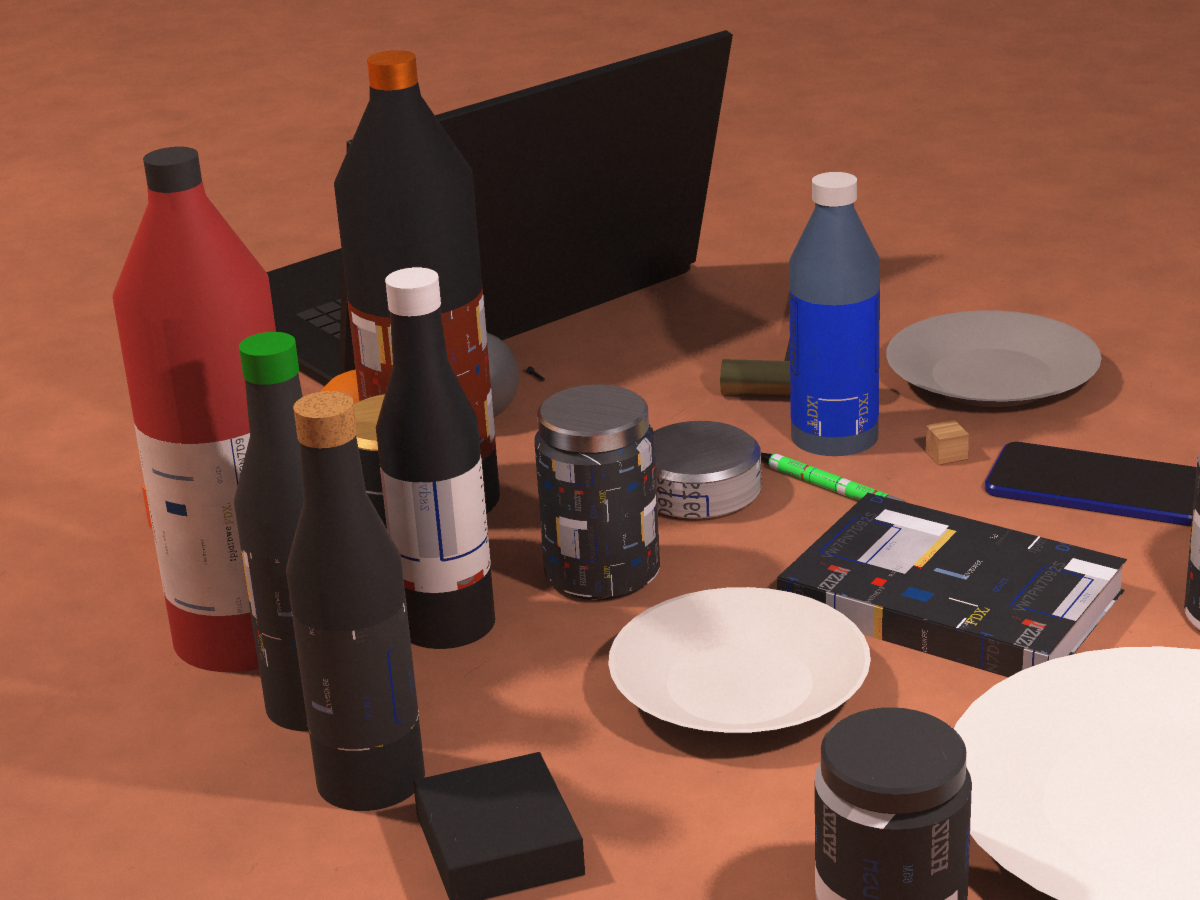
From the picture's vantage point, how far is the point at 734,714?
1.195 m

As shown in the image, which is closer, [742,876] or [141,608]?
[742,876]

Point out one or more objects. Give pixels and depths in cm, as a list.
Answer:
- bottle (192,401): 118.2 cm
- can (705,470): 138.7 cm

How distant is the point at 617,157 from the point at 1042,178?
484 millimetres

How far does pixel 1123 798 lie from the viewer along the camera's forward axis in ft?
3.638

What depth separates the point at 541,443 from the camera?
128.8 cm

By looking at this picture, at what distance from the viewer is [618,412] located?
4.204 ft

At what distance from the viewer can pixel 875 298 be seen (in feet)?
4.685

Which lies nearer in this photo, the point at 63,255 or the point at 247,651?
the point at 247,651

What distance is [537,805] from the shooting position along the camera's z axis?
109.6cm

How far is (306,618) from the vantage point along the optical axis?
42.93 inches

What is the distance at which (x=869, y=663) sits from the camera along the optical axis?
120.1cm

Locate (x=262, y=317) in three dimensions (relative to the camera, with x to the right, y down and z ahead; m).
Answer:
(-0.190, -0.075, 1.190)

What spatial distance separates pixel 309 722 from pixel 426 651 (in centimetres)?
15.4

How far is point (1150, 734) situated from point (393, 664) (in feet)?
1.363

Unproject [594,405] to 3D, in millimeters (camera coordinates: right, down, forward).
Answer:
(-3, -27, 1292)

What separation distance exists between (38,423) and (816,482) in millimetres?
588
